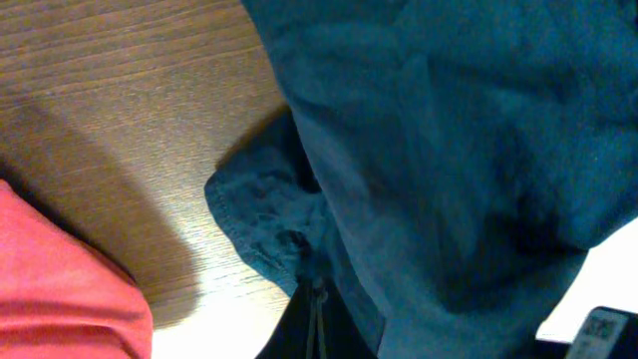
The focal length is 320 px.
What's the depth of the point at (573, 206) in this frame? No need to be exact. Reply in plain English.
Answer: I'd say 210 millimetres.
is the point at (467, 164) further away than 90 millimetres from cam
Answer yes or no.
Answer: Yes.
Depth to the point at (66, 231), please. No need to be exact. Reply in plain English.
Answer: I'd estimate 223 millimetres.
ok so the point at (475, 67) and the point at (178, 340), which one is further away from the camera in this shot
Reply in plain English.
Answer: My answer is the point at (178, 340).
